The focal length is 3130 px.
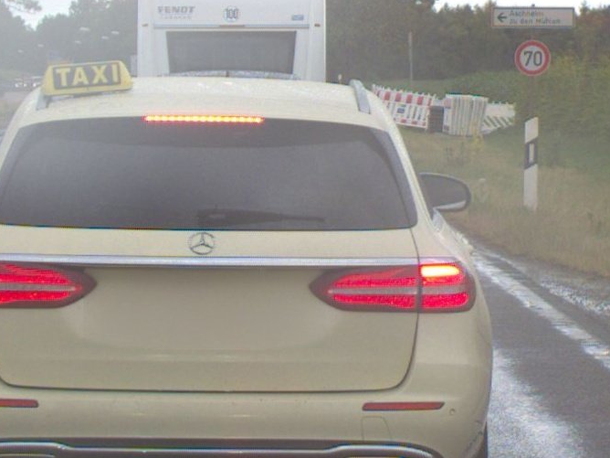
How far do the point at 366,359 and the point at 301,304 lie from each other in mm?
244

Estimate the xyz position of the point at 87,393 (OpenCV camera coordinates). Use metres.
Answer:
(-0.63, 0.47, 9.04)

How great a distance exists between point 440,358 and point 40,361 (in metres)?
1.16

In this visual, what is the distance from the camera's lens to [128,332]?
8822mm

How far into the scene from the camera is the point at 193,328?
909cm

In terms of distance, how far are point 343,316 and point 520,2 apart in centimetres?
4403

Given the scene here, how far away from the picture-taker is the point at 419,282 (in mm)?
8993

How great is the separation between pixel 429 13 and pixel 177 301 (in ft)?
145

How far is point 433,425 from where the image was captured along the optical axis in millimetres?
9001

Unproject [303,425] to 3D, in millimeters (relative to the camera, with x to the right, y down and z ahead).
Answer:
(-4, 558, 8989)

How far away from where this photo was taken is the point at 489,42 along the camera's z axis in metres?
53.0

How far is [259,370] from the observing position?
29.6 ft

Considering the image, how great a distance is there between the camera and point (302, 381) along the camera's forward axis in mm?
9052

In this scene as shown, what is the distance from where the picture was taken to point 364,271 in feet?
29.8

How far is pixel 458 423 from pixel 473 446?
8 cm

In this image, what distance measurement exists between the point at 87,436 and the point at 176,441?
26 cm

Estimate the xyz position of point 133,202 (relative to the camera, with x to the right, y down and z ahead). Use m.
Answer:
(-0.50, -0.07, 9.05)

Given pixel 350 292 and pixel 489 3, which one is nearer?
pixel 350 292

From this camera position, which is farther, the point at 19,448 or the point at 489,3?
the point at 489,3

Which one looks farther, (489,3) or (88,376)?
(489,3)

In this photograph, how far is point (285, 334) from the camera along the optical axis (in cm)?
912
